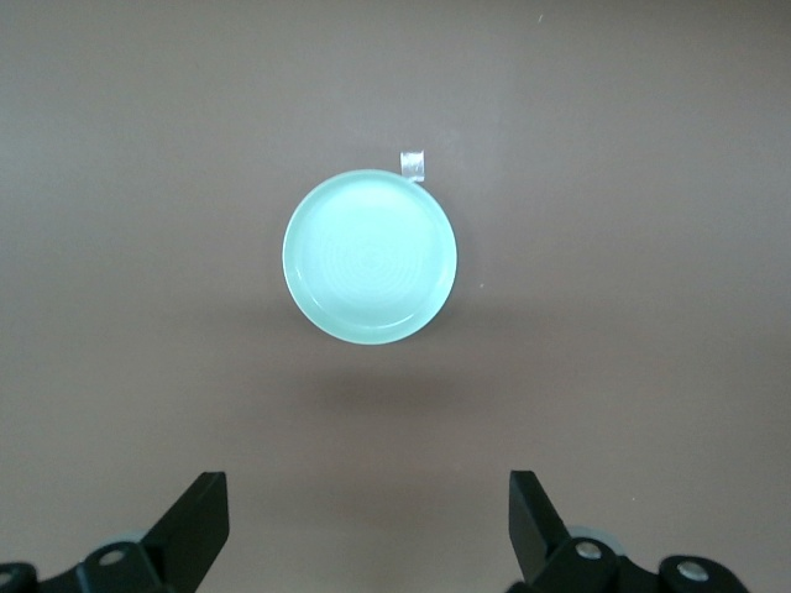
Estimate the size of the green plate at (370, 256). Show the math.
Actual size ~ 18.7 cm
Opposite edges: (339, 174), (399, 340)
Size in pixels = sqrt((399 - 339)**2 + (340 - 174)**2) = 177 px
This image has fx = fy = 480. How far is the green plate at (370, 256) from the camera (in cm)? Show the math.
Distance from the camera = focal length * actual size / size in pixels = 480 * 18.7 / 177 = 50.7 cm
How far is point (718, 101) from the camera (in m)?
0.495
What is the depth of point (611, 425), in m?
0.555
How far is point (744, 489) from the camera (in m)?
0.568
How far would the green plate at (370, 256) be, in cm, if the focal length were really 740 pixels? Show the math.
Distance from the camera = focal length * actual size / size in pixels = 740 * 18.7 / 177 = 78.2 cm
